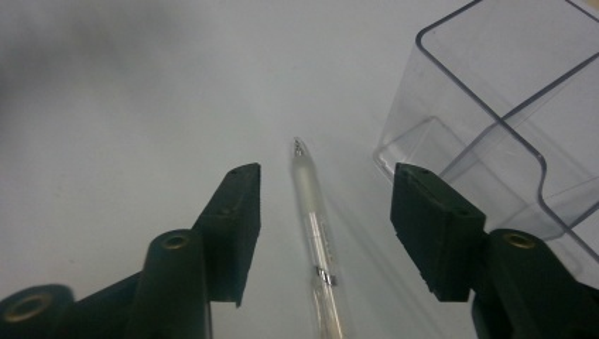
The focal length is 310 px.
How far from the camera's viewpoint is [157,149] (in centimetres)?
22.2

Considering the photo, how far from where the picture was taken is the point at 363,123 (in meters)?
0.216

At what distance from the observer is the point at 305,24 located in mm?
255

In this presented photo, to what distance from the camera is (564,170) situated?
191 mm

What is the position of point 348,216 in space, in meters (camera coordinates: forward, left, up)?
(0.192, -0.031, -0.030)

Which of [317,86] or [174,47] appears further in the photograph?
[174,47]

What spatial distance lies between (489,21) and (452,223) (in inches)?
9.52

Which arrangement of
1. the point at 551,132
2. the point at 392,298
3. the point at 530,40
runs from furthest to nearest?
1. the point at 530,40
2. the point at 551,132
3. the point at 392,298

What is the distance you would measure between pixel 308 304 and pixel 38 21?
13.44 inches

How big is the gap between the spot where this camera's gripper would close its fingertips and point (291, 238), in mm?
87

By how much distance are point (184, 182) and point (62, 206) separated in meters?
0.086

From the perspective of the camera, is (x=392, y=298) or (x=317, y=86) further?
(x=317, y=86)

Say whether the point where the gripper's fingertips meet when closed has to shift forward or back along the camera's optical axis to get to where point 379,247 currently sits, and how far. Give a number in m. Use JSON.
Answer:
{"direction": "forward", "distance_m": 0.071}

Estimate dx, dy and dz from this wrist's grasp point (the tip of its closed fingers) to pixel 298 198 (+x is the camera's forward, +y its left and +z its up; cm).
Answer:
(8.7, 0.9, -1.2)

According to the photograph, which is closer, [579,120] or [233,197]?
[233,197]

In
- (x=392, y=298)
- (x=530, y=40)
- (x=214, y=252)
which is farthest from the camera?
(x=530, y=40)

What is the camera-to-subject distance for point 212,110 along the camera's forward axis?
0.756 feet

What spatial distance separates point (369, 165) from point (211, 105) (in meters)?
0.125

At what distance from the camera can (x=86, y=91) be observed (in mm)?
247

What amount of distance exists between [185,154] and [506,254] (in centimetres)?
20.0

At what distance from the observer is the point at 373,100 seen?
0.222 meters

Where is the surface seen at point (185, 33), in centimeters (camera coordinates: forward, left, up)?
(26.2, 9.7, 11.7)

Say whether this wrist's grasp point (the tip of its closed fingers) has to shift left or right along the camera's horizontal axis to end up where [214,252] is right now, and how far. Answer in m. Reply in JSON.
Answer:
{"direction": "left", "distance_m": 0.029}

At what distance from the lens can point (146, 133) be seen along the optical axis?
22.7 centimetres

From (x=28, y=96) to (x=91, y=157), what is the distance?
89 millimetres

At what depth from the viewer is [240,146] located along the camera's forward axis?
0.217m

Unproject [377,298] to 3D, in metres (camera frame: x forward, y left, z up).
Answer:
(0.173, -0.045, -0.074)
